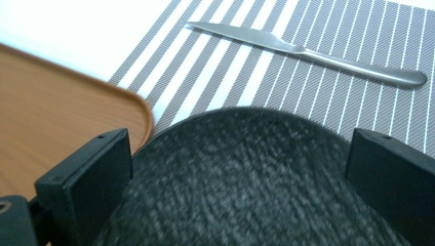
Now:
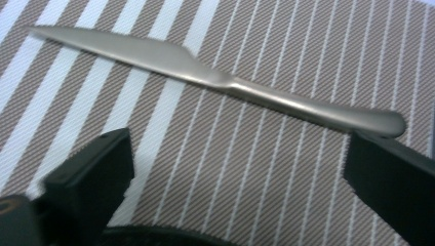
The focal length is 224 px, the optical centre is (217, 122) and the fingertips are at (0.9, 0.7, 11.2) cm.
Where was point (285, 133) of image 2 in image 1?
[339, 82]
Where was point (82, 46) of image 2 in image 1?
[213, 31]
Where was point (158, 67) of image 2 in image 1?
[258, 42]
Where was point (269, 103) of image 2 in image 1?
[328, 64]
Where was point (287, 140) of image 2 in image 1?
[341, 86]
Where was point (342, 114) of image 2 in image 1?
[379, 71]
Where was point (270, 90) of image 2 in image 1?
[329, 56]
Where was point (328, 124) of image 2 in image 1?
[370, 77]
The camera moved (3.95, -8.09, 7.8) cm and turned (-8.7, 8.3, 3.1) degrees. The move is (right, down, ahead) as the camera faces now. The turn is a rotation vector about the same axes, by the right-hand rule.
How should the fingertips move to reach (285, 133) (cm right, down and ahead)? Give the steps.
In image 1: (339, 82)
Lens distortion: small
Without the rotation = (339, 82) rotated by (8.7, -8.3, -3.1) degrees = (301, 44)
Shift in y = 44 - 133 = -89 px
Pixels from centre = 44 - 122 = -78 px
Depth = (focal length * move down - pixels from centre * move ahead) / shift = (224 * (-8.09) - (-78) * 7.8) / (-89) = (-1812.16 - (-608.4)) / (-89) = -1203.76 / (-89) = 13.5 cm
Right of the camera = (x - centre x) * depth / focal length = (285 - 217) * 13.5 / 224 = 4.1 cm
Down from the camera = (y - centre y) * depth / focal length = (133 - 122) * 13.5 / 224 = 0.7 cm
Offset = (right, down, depth) - fingertips = (4.1, 0.7, 13.5) - (0.9, 0.7, 11.2) = (3.2, 0.0, 2.3) cm
Between the fingers? no
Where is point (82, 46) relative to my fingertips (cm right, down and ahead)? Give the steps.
In image 1: (213, 31)
Lens distortion: small
Without the rotation = (213, 31) rotated by (8.7, -8.3, -3.1) degrees = (172, -12)
Shift in x = 172 - 82 = 90 px
Pixels from centre = 172 - 217 = -45 px
Depth = (focal length * move right - pixels from centre * move ahead) / shift = (224 * 3.95 - (-45) * 7.8) / 90 = (884.8 - (-351)) / 90 = 1235.8 / 90 = 13.7 cm
Right of the camera = (x - centre x) * depth / focal length = (82 - 217) * 13.7 / 224 = -8.3 cm
Down from the camera = (y - centre y) * depth / focal length = (46 - 122) * 13.7 / 224 = -4.6 cm
Offset = (right, down, depth) - fingertips = (-8.3, -4.6, 13.7) - (0.9, 0.7, 11.2) = (-9.2, -5.3, 2.5) cm
Between the fingers? no
